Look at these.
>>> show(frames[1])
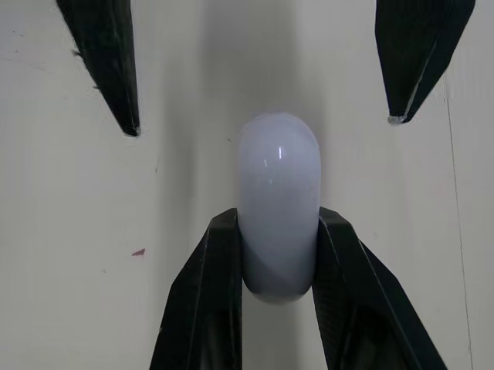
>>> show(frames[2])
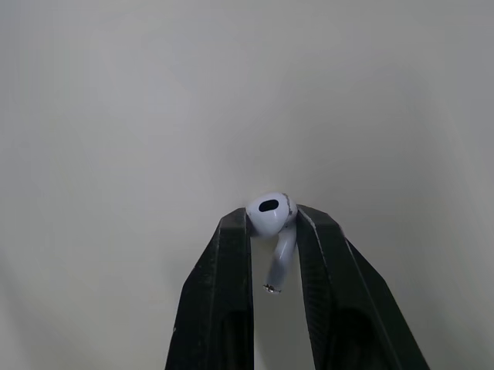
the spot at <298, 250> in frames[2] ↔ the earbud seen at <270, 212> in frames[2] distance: 1.6 cm
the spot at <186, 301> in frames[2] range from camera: 6.3 cm
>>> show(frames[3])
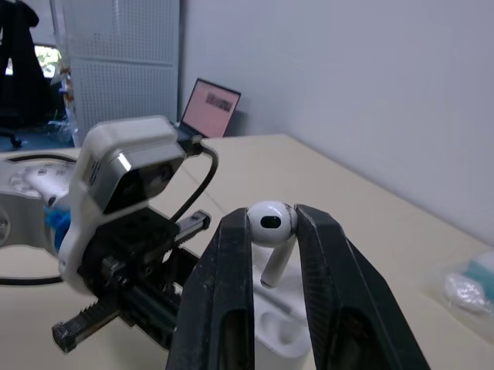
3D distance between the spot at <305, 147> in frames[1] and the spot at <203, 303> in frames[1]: 4.2 cm
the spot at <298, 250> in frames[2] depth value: 9.7 cm
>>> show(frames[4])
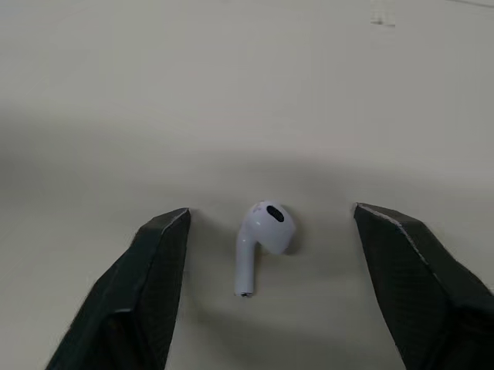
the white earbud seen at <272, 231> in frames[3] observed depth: 9.4 cm
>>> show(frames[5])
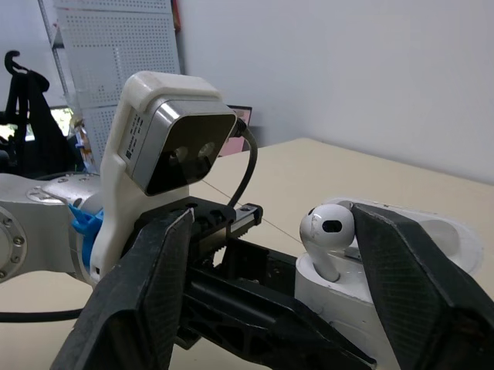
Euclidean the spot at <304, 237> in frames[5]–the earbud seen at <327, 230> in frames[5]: 0.8 cm
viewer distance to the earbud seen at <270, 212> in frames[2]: 9.2 cm
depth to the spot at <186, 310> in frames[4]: 9.6 cm
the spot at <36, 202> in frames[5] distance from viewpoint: 15.8 cm
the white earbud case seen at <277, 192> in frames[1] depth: 7.0 cm
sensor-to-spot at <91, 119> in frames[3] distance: 127.1 cm
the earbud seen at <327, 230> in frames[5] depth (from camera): 9.8 cm
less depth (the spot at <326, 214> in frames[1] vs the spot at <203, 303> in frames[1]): the spot at <203, 303> in frames[1]
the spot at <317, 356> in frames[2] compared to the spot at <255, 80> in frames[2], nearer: the spot at <317, 356> in frames[2]
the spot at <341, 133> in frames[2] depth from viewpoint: 9.7 cm
